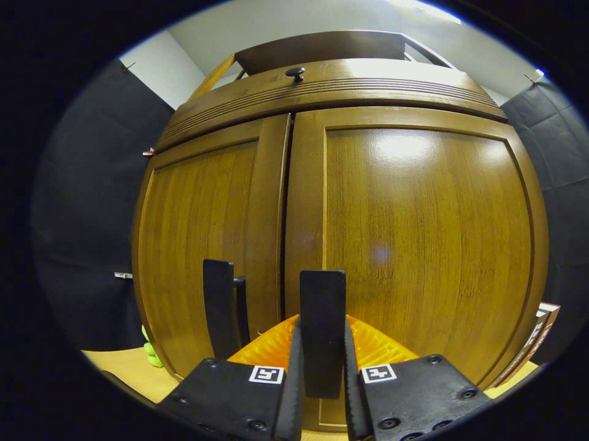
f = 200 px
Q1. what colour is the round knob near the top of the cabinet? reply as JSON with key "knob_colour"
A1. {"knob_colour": "black"}

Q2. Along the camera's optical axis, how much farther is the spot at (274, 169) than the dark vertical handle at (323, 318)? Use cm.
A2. 7.6 centimeters

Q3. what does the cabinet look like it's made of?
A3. It looks like it's made of brown wood or a wood veneer.

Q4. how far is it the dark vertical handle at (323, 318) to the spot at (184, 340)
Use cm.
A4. 22.1 centimeters

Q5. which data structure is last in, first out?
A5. a stack

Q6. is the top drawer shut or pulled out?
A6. shut

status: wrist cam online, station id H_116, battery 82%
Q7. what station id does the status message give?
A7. H_116

